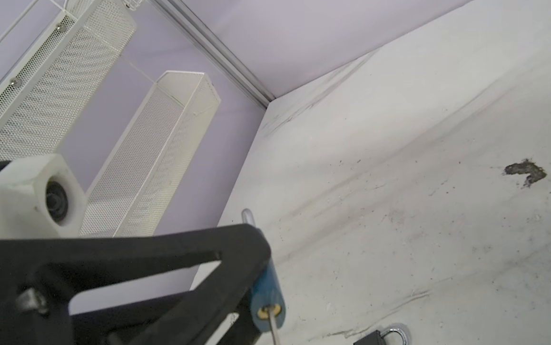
What's the distance to the surface at (59, 35) from the camera position? Round it. Don't use digits.
=> Fifty-five centimetres
What's the distance to the surface at (207, 101) from the camera position? Round it. Don't use digits.
=> Fifty-seven centimetres
Camera distance of the surface at (315, 310)? Round it. Don't use digits.
=> Thirty-six centimetres
checking depth order, the surface at (182, 65) or the surface at (58, 139) nearer the camera?
=> The surface at (58, 139)
How far from the camera would you say the surface at (286, 88) is? Round it. Don't use digits.
=> Seventy-nine centimetres
I'd like the distance from the camera to the surface at (297, 90). Round it. Don't use digits.
=> Seventy-one centimetres
How much is the distance from the surface at (58, 139) to the surface at (297, 90)? Round it. Don't use digits.
=> Forty-five centimetres
